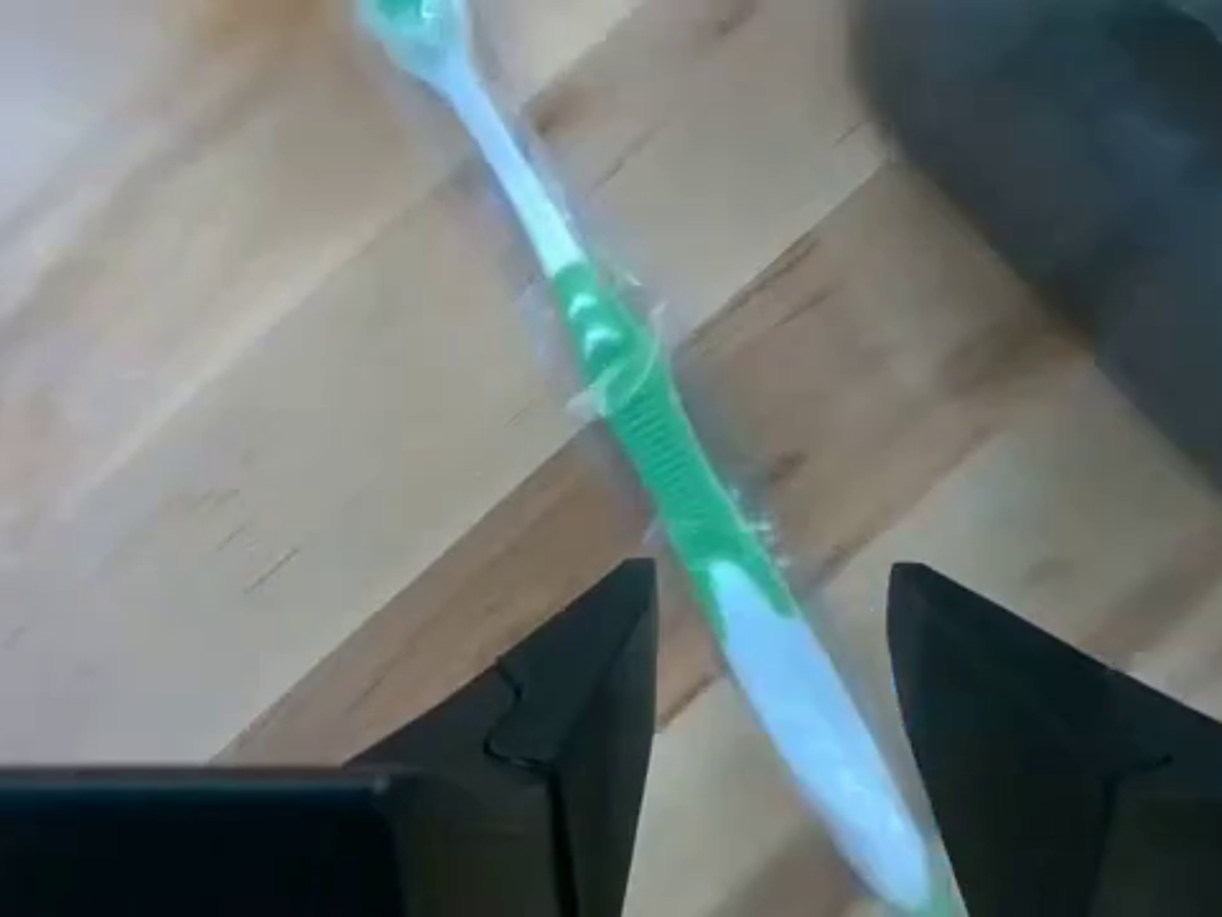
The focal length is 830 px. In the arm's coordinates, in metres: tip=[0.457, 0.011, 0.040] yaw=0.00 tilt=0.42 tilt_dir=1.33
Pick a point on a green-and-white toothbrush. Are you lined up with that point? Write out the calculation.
Green-and-white toothbrush: pixel (668, 485)
Spot straight below the gripper: (742, 593)
Offset right in the image ≈ -0.012 m
Offset up in the image ≈ 0.017 m
Image right, in the arm's axes = (cos(yaw), sin(yaw)) = (cos(0.00), sin(0.00)) = (1.000, 0.000)
Image up, in the arm's axes = (-sin(yaw), cos(yaw)) = (0.000, 1.000)
Move = offset right × image right + offset up × image up = -0.012 × (1.000, 0.000) + 0.017 × (0.000, 1.000) = (-0.012, 0.017) m
Target = tip + move = (0.457, 0.011) + (-0.012, 0.017) = (0.445, 0.028) m
Distance to move = √((-0.012)² + 0.017²) = 0.021 m
Lined up (within 0.02 m)? 0.021 ≥ 0.02, so no
